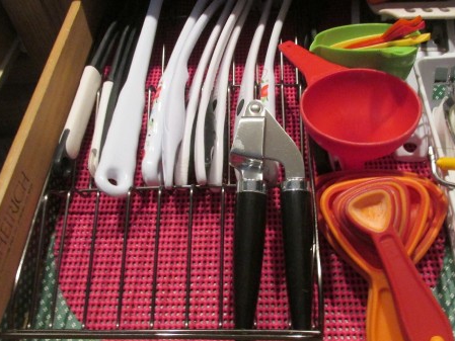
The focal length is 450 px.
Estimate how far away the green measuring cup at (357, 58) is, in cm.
53.0
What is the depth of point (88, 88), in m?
0.548
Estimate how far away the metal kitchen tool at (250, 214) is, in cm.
42.9
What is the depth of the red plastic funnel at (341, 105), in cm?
51.1
